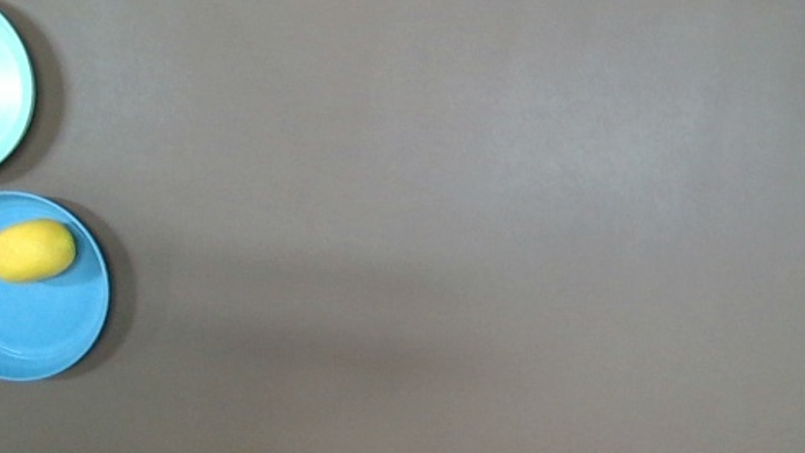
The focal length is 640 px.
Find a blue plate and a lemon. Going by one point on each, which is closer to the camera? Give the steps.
Blue plate: at (12, 332), depth ≈ 67.3 cm
Lemon: at (35, 250), depth ≈ 60.2 cm
Comparison: 60.2 < 67.3
Answer: lemon
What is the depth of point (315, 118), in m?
0.651
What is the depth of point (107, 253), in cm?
67.4
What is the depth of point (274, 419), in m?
0.682
